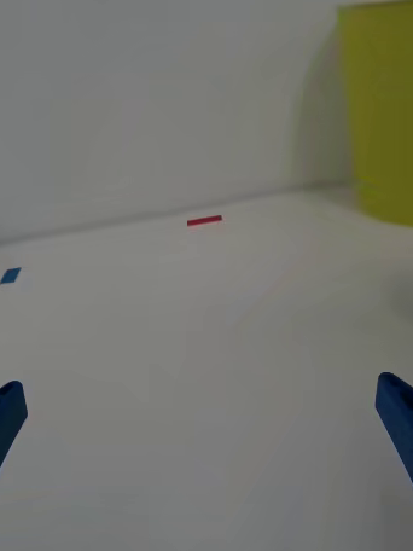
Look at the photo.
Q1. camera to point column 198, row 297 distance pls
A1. ~46.3 centimetres

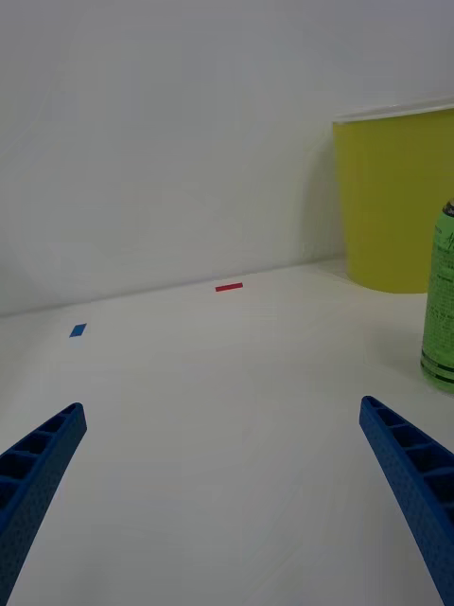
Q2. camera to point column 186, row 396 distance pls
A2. ~39.3 centimetres

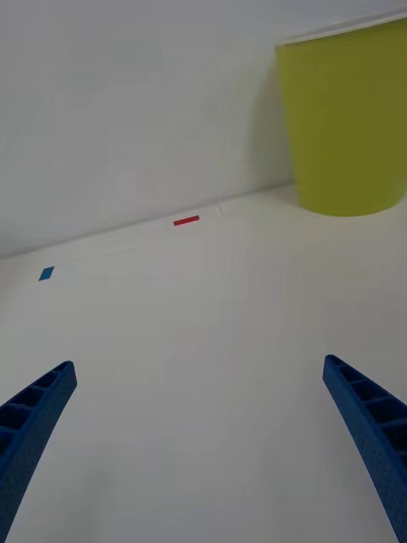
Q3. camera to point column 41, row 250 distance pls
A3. ~61.4 centimetres

